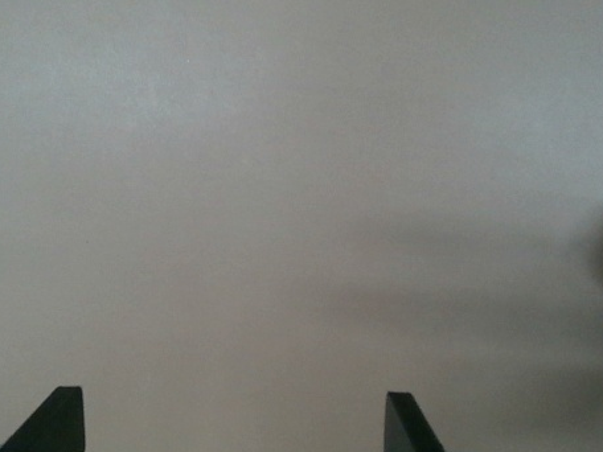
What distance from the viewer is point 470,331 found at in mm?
663

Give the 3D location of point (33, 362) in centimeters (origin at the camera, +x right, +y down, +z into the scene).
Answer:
(-35.7, 18.3, 65.7)

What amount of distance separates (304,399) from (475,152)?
1.243 ft

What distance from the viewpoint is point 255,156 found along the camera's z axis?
24.49 inches

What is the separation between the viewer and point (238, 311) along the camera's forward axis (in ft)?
2.14

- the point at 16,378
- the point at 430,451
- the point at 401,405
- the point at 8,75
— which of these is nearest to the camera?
the point at 430,451

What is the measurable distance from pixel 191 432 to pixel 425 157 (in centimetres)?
46.9

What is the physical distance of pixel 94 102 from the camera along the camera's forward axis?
60.7cm

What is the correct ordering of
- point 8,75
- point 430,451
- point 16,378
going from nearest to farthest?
point 430,451, point 8,75, point 16,378

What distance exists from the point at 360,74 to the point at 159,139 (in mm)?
253

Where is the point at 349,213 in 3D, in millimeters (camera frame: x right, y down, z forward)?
(58, -15, 636)

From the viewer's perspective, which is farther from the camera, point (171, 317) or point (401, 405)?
point (171, 317)

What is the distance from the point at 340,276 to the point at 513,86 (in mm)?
305

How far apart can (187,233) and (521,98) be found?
43.3 cm

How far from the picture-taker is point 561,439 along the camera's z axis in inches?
27.04

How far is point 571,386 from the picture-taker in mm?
676

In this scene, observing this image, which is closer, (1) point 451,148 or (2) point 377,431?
(1) point 451,148

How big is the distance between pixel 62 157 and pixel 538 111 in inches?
22.76

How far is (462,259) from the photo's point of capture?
648mm

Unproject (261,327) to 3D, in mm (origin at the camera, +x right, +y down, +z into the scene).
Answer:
(-52, 130, 656)

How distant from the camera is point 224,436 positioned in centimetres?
67.9

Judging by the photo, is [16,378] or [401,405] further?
[16,378]

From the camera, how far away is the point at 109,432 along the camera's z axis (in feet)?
2.22
